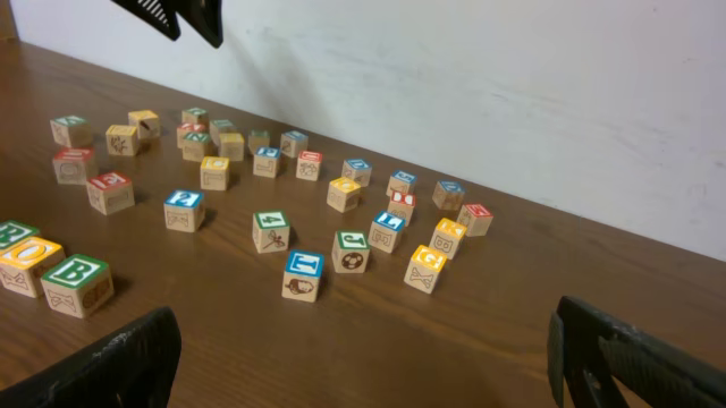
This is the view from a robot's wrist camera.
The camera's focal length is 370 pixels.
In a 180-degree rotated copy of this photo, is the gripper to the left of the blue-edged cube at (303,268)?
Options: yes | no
yes
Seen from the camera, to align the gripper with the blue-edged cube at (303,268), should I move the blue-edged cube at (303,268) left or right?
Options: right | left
right
